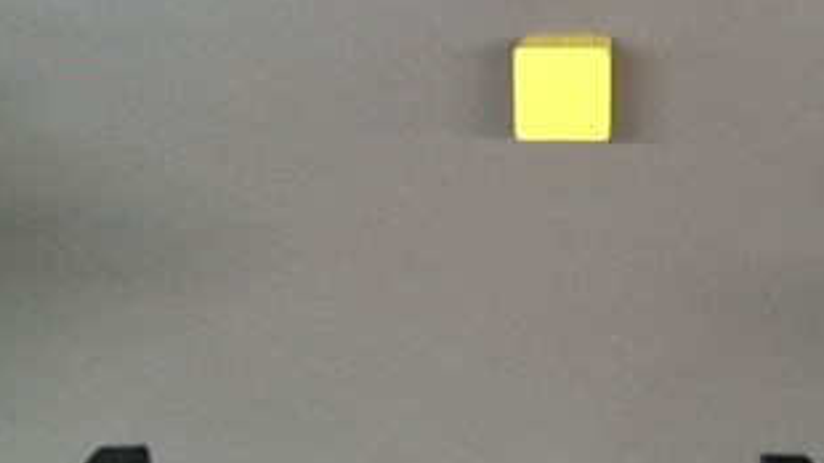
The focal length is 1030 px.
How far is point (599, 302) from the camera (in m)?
0.60
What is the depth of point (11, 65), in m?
0.61
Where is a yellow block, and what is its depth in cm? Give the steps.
Pixel: (559, 86)
Endpoints: (563, 35), (563, 142)
Apparent size = 142 - 35 = 107 px
Real size ~ 5.5 cm
Depth = focal length * real size / apparent size = 1030 * 5.5 / 107 = 52.9 cm
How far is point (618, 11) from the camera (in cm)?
57.0
